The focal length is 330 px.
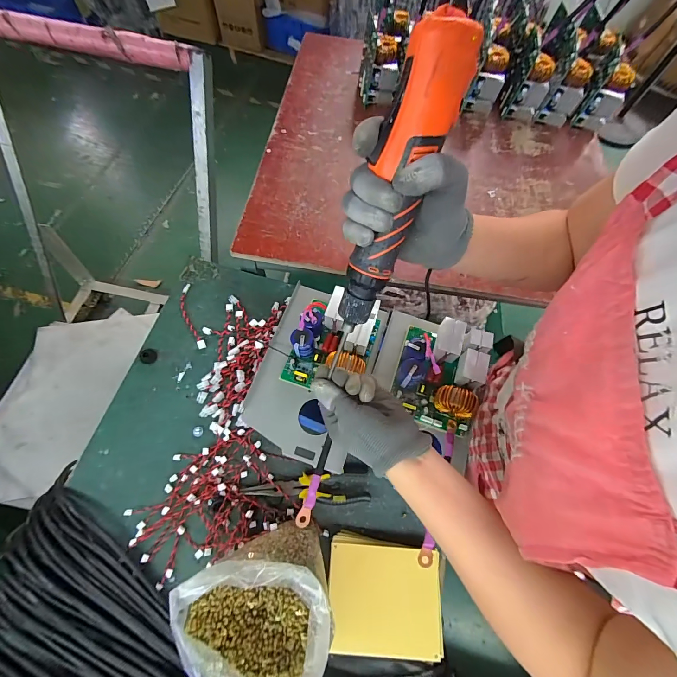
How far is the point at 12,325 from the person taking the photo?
53.82 inches

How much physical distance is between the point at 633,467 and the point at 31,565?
701 millimetres

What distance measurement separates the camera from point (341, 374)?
34.9 centimetres

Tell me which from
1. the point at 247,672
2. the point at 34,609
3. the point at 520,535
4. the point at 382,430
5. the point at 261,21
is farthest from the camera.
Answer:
the point at 261,21

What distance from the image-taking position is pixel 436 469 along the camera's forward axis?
12.15 inches

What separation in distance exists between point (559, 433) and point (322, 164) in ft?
2.340

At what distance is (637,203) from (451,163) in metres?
0.125

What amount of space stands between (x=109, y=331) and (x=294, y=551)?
44.73 inches

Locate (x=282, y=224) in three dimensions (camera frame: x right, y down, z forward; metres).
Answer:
(-0.112, -0.228, 0.658)

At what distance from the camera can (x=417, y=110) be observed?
0.226 metres

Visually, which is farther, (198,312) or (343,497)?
(198,312)

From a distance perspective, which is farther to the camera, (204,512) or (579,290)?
(204,512)

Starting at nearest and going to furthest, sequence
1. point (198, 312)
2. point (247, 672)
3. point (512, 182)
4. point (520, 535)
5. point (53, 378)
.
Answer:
point (520, 535) < point (247, 672) < point (198, 312) < point (512, 182) < point (53, 378)

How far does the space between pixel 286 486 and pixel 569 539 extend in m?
0.409

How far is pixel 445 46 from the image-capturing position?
0.679ft

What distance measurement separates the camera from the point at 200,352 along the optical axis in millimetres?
612

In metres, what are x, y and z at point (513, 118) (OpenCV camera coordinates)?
(0.447, -0.561, 0.838)

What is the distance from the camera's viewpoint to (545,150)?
801 millimetres

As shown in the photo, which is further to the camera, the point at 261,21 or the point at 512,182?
the point at 261,21

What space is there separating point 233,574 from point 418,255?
395 mm

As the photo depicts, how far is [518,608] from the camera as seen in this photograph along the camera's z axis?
10.04 inches

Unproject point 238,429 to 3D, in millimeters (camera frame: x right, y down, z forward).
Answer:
(-171, 155, 560)

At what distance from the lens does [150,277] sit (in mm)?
1492
